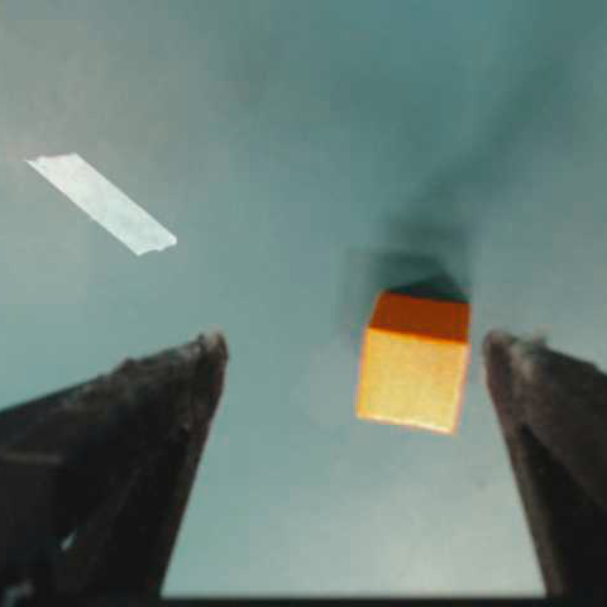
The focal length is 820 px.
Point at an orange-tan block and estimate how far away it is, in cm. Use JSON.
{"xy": [416, 338], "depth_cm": 18.1}
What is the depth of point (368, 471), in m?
0.223
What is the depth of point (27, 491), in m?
0.083
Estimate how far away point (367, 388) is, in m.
0.189
